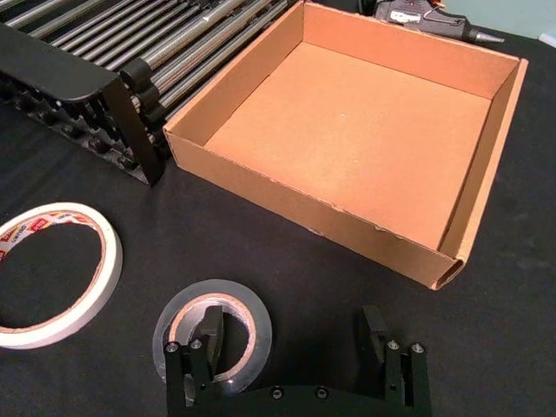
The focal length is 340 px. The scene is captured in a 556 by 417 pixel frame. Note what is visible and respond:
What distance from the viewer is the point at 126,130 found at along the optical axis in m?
0.204

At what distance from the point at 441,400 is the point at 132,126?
0.229 m

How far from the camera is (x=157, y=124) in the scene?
0.767ft

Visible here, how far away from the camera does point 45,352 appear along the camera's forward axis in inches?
7.38

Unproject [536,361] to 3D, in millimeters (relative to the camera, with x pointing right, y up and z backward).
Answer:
(136, -79, -180)

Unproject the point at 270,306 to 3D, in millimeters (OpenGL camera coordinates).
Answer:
(-6, -54, -199)

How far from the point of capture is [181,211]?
0.238 m

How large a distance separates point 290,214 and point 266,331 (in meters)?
0.078

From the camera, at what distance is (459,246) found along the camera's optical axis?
0.177 meters

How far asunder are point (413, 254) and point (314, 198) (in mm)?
62

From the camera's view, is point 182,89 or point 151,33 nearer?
point 182,89

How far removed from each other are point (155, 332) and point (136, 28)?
1.050ft

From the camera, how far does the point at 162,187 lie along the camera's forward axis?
0.250m

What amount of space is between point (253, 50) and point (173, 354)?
0.235 m

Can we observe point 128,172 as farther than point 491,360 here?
Yes

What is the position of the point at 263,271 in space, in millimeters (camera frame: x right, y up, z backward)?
(-10, -36, -212)

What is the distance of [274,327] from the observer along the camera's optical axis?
0.632 ft

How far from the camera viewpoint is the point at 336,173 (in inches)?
9.92

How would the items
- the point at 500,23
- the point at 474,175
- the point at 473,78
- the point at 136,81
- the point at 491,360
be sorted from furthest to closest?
1. the point at 500,23
2. the point at 473,78
3. the point at 474,175
4. the point at 136,81
5. the point at 491,360

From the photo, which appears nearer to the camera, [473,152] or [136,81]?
[136,81]

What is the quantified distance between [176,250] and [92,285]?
5.1 cm

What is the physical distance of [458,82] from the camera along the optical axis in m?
0.295

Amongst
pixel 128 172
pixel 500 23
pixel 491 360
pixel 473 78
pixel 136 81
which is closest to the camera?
pixel 491 360
